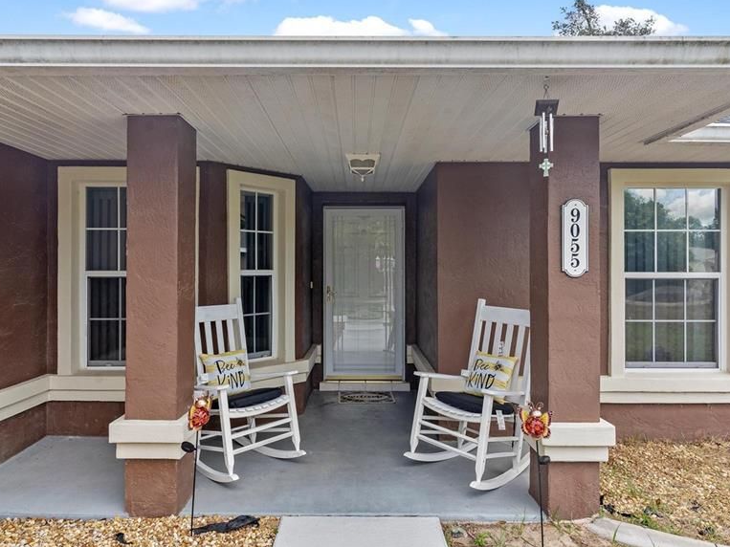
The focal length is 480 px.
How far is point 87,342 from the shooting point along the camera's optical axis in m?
4.05

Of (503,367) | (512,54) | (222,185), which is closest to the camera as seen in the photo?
(512,54)

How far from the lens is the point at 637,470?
133 inches

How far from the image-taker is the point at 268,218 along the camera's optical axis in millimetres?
4508

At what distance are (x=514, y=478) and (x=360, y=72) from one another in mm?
2586

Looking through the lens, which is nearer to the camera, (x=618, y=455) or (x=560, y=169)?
(x=560, y=169)

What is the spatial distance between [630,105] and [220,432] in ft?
11.1

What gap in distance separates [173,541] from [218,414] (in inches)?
51.1

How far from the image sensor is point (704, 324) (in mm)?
4171

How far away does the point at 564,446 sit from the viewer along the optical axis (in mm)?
2654

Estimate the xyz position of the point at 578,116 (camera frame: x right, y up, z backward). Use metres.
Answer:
(1.21, 0.89, -2.76)

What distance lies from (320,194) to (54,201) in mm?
2674

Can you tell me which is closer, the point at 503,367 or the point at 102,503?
the point at 102,503

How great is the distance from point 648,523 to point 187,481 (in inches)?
105

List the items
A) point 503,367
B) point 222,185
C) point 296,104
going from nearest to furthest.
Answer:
point 296,104 < point 503,367 < point 222,185

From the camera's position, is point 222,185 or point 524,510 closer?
point 524,510

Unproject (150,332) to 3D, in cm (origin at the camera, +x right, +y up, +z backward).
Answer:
(-121, -34, -271)

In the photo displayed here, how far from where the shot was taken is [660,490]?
3051 mm

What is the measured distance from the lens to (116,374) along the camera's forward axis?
13.1 feet

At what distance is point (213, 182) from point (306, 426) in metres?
2.22

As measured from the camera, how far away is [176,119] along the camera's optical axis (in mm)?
2767

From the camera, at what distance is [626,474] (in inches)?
129

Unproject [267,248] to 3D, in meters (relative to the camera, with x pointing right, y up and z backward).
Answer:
(-0.91, 0.23, -4.51)
